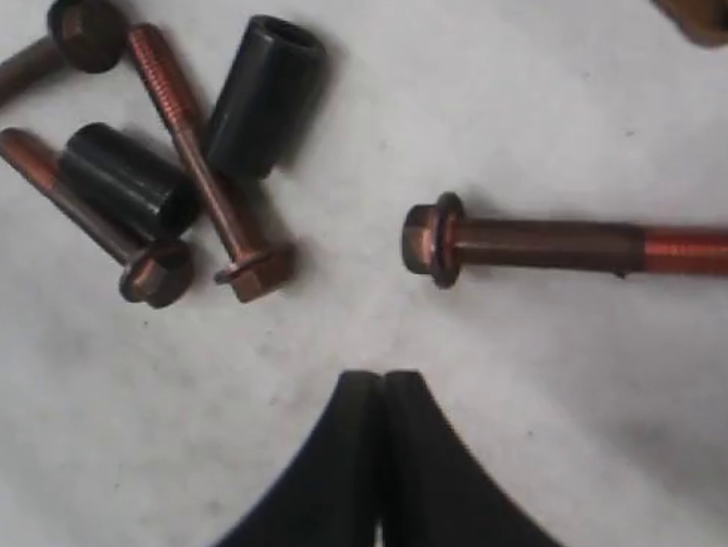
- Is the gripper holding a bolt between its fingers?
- No, it is not.
- What's the depth of the single copper bolt at (605,248) in this frame, in cm?
- 14.0 cm.
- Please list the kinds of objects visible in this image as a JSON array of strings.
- ["flanged hex bolts", "black cylindrical sleeves", "dark gripper fingers", "partly visible brown object", "pale surface"]
- Guess how far the point at (398,108) is from the lens. In cm, please.
- 16.3 cm.
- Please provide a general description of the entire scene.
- Several reddish-brown bolts with flanged hexagonal heads lie on a pale, slightly marked surface, with two black cylindrical sleeves among those at the upper left. One bolt lies apart from the others on the right, and part of a brown object appears in the upper right corner. The dark fingers of a gripper extend into view from the bottom edge.
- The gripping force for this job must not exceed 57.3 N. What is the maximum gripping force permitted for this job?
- 57.3 N
- The point at (203,121) closer than 8 cm to the lens? Answer yes or no.
- No.
- please estimate depth for the point at (675,510)
In cm, please.
- 15.7 cm.
